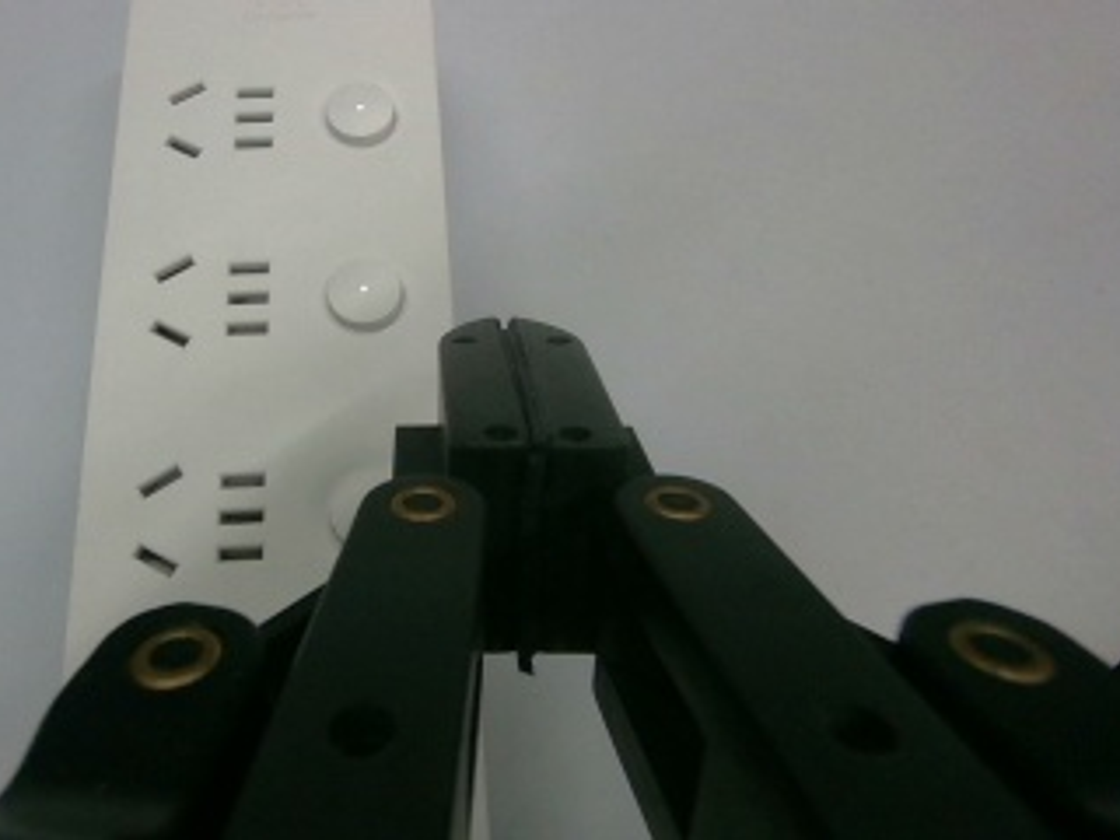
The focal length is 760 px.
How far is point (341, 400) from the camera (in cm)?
14.2
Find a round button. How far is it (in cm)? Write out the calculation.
Location: (362, 106)
Endpoints: (327, 115), (393, 115)
Span in the image = 393 - 327 = 66 px
True span ~ 1.4 cm
Distance from the camera = focal length * true span / span in the image = 760 * 1.4 / 66 = 16.1 cm
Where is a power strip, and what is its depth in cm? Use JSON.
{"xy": [274, 316], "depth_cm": 14.8}
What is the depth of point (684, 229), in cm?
19.1
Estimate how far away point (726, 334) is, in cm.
18.2
